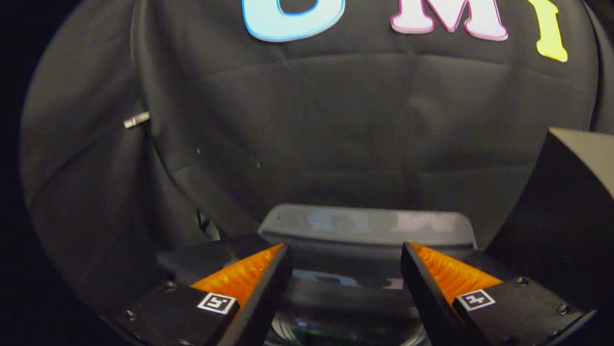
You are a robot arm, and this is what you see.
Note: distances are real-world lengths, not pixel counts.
How far does point <238, 158> sit from point <188, 61>? Roughly is fine. -> 42 cm
How far does point <394, 0> sit from point <501, 160>? Roughly is fine. -> 65 cm
How far does point <285, 38> sit from point <298, 53>? Roughly is fine. -> 6 cm
I'd like the distance from the camera to point <285, 38>. Roughly is fine. -> 48 cm
